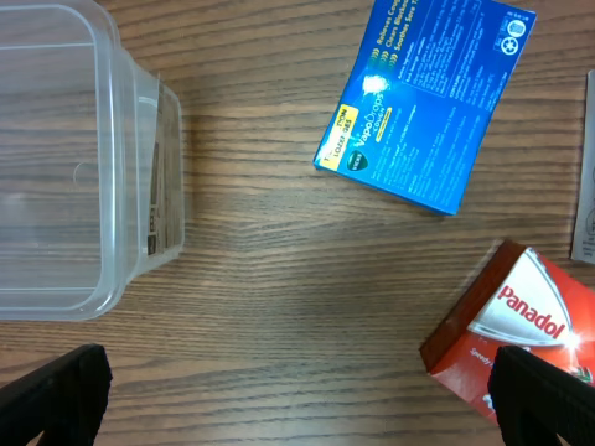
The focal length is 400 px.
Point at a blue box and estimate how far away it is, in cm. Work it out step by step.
Pixel: (441, 47)
Opposite edges: (355, 63), (490, 115)
Size in the image = √((490 - 355)² + (115 - 63)²) = 145 px
Physical size ≈ 7.6 cm
Distance from the camera = focal length × physical size / size in the image = 400 × 7.6 / 145 = 21.0 cm
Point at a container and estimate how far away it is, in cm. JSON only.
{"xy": [42, 203], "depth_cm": 27.4}
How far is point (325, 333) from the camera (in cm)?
25.5
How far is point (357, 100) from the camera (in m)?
0.215
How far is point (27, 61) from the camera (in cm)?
23.1
